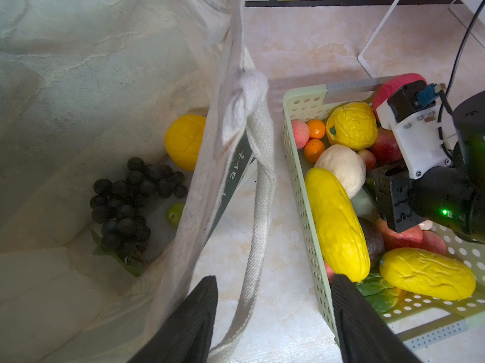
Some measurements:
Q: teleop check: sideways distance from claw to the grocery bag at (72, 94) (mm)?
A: Probably 189 millimetres to the left.
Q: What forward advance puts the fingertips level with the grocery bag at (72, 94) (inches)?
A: Around 5.7 inches to go.
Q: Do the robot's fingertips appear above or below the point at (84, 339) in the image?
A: In the image, the robot's fingertips are above the point at (84, 339).
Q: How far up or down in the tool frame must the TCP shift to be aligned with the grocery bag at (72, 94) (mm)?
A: The gripper should go 64 millimetres up.
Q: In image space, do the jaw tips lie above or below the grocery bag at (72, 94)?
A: The jaw tips appear below the grocery bag at (72, 94) in the photo.
